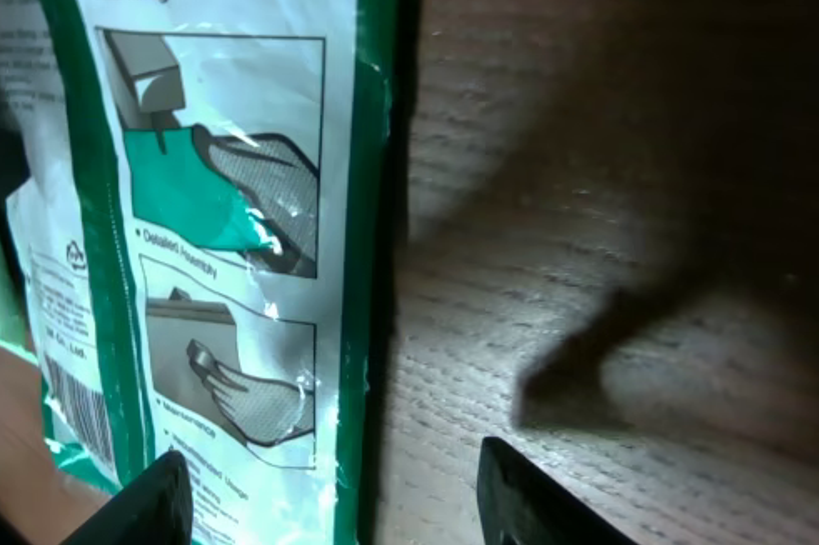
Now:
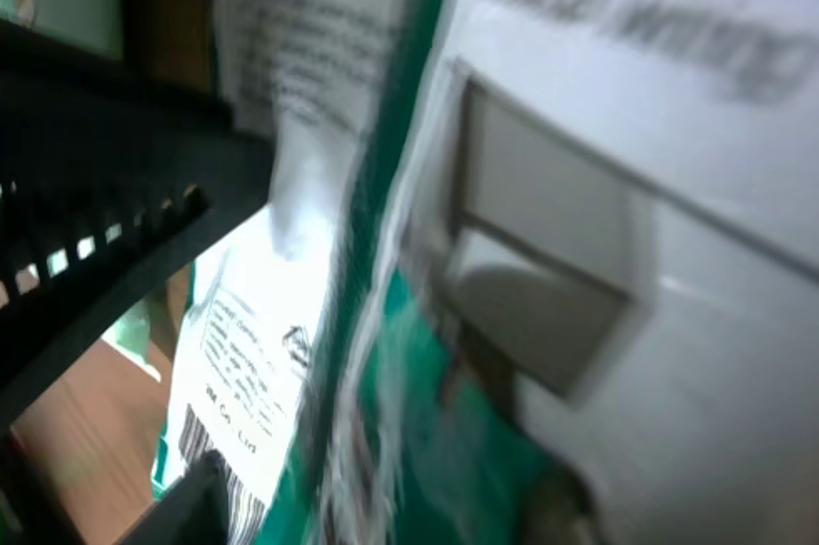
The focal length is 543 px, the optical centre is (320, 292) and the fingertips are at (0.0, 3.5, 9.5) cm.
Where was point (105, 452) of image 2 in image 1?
[17, 441]
